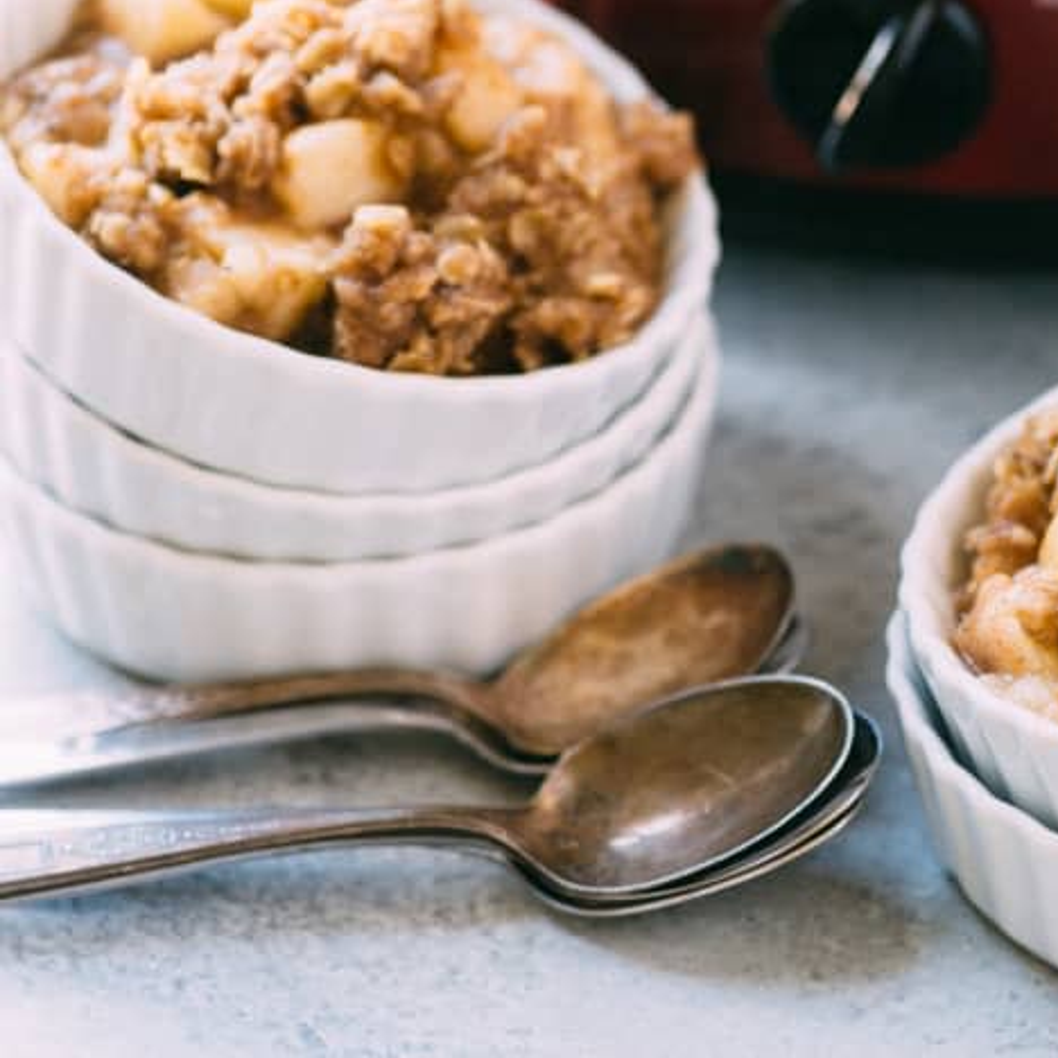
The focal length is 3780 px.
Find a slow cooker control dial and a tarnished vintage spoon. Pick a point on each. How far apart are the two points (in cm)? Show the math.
Slow cooker control dial: at (878, 66), depth ≈ 65.3 cm
Tarnished vintage spoon: at (756, 855), depth ≈ 57.1 cm
Offset in the image plane ≈ 12.9 cm
Depth offset = 65.3 - 57.1 = 8.2 cm
Distance = sqrt(offset in the image plane^2 + depth offset^2) = sqrt(12.9^2 + 8.2^2) = 15.3 cm
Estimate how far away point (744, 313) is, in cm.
74.2
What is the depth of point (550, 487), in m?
0.62
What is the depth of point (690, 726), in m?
0.59
